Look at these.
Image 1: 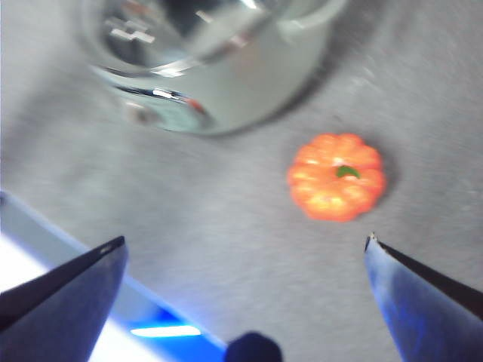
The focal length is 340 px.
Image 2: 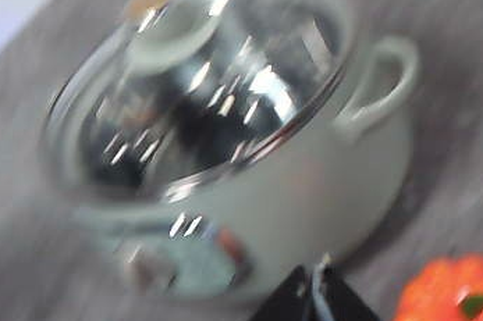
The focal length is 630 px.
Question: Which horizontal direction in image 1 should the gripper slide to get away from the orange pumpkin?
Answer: left

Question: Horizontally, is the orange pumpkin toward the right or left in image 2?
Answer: right

